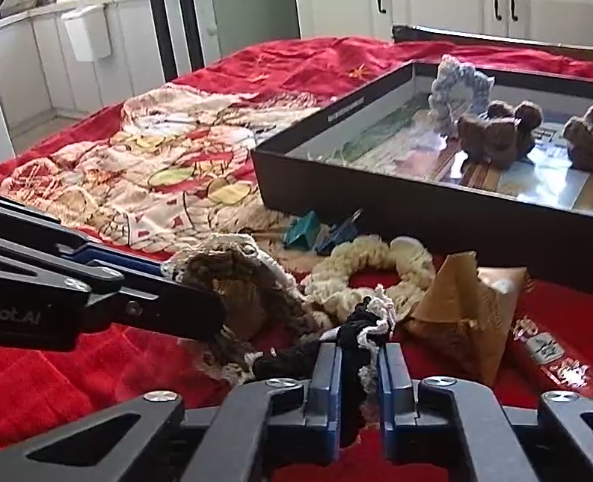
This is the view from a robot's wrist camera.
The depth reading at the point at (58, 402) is 236 millimetres.
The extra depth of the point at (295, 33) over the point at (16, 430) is 2073 millimetres.
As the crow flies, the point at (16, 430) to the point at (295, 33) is 2296 millimetres.
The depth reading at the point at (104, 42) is 2741 millimetres.
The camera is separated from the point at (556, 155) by 353 millimetres.
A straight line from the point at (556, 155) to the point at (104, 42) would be 2864 millimetres long.
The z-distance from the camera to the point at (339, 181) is 311 millimetres.
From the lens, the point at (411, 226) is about 291 millimetres away.
